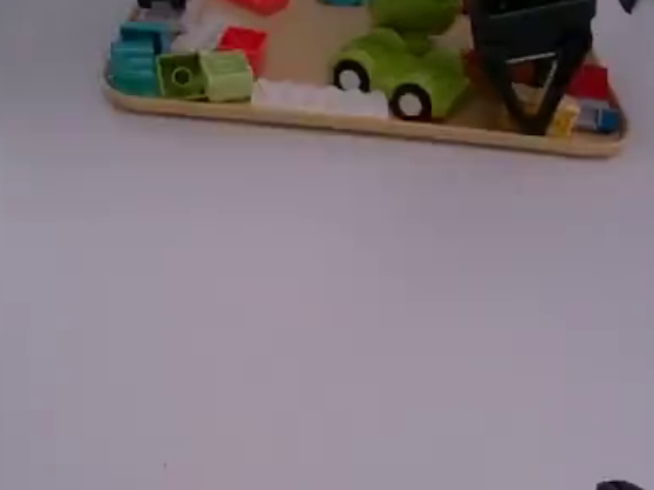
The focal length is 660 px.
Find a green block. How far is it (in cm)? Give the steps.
Position in the image: (228, 74)
Edge pixels: (225, 52), (228, 101)
Size in the image = √((228 - 225)² + (101 - 52)²) = 49 px
Real size ≈ 3.4 cm
Distance = focal length × real size / size in the image = 660 × 3.4 / 49 = 45.8 cm
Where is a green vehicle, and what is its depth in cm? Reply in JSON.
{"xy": [395, 59], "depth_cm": 47.2}
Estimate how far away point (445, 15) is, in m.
0.504
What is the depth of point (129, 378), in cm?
31.0
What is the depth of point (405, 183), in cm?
42.2
